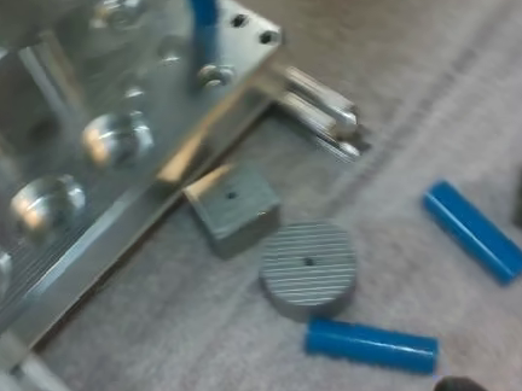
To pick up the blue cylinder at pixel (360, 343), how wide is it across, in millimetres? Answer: 17
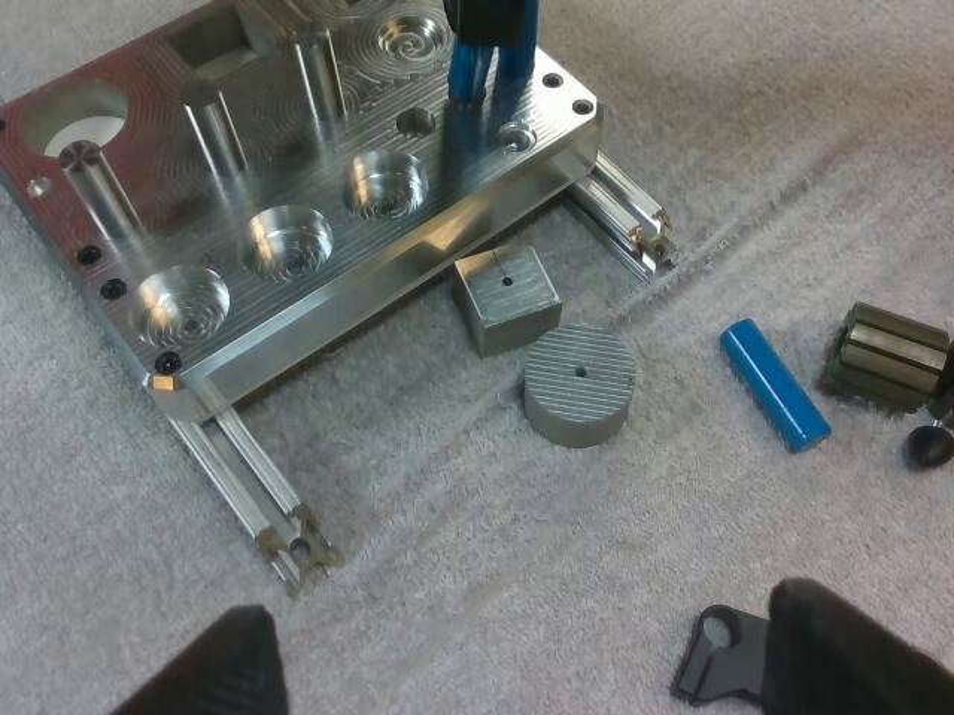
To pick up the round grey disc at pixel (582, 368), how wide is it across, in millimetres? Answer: 47
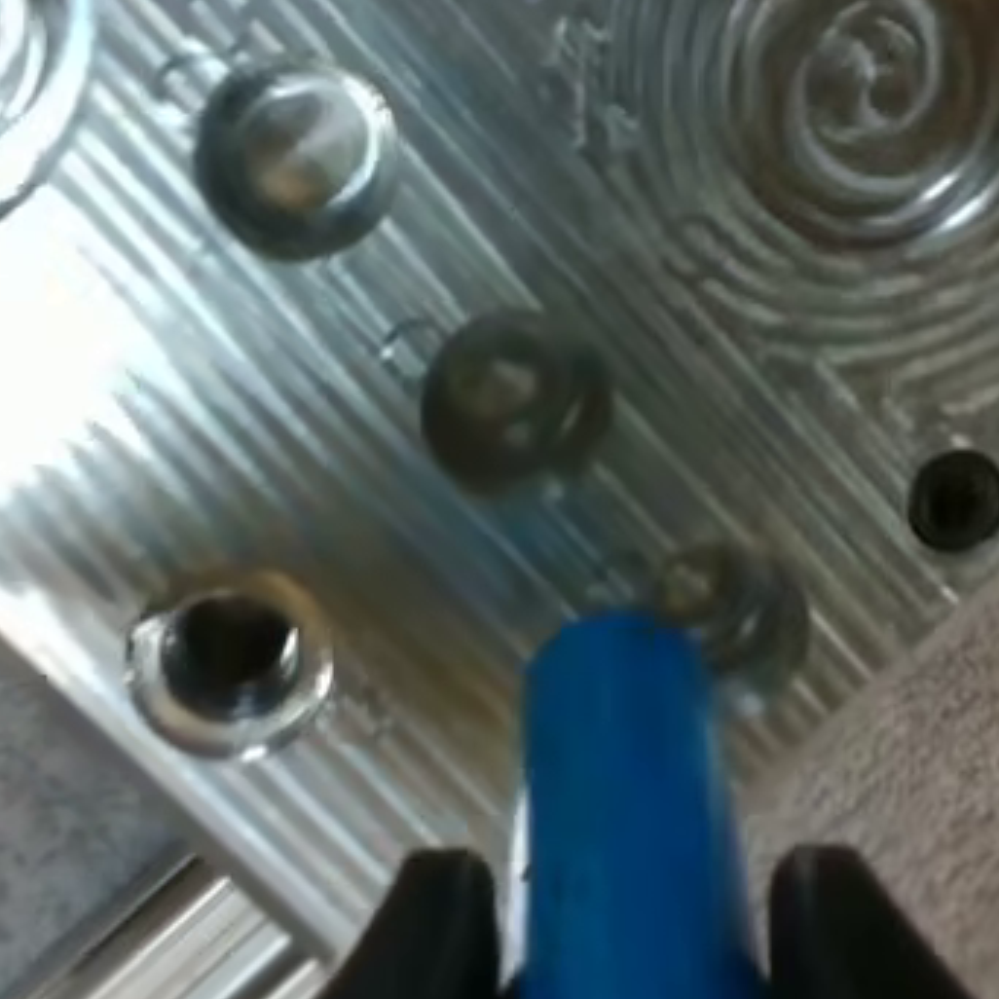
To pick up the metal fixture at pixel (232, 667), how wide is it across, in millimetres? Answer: 19
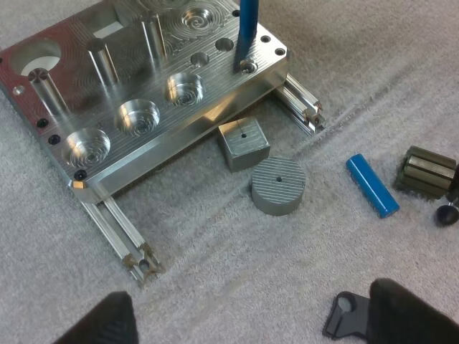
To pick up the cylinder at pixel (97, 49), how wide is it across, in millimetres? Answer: 16
